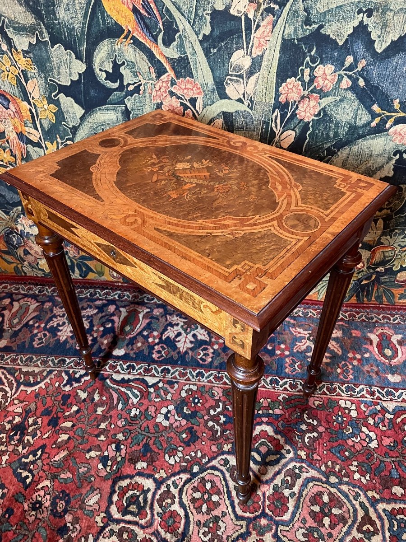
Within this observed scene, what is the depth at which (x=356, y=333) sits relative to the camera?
1896 mm

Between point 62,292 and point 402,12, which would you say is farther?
point 62,292

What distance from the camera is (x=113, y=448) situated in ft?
5.04

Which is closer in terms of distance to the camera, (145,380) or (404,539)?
(404,539)

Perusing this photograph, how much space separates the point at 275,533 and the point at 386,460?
1.54 feet

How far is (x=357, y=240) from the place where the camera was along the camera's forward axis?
3.99 feet

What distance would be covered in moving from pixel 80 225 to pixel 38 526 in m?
0.99

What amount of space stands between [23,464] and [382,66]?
71.9 inches

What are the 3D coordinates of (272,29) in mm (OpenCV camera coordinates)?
(226, -788, 1375)

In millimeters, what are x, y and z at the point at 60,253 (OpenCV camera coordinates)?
(-487, -59, 1437)

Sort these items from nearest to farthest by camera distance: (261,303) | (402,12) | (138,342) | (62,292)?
1. (261,303)
2. (402,12)
3. (62,292)
4. (138,342)

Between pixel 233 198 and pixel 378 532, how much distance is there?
3.66 ft

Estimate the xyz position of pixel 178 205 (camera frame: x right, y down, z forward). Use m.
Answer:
(-0.07, -0.18, 1.15)

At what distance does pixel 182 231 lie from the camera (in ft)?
3.49

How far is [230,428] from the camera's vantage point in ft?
5.19

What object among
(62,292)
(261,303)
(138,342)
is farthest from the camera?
(138,342)

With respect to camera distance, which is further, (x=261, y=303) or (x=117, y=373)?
(x=117, y=373)

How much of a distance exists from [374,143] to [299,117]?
0.29 m

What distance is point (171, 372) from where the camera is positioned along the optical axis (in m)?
1.77

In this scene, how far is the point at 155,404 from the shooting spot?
166 centimetres

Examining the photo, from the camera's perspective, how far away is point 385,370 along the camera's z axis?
1.75 metres

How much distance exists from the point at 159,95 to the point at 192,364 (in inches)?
43.4

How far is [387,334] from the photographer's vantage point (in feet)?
6.17
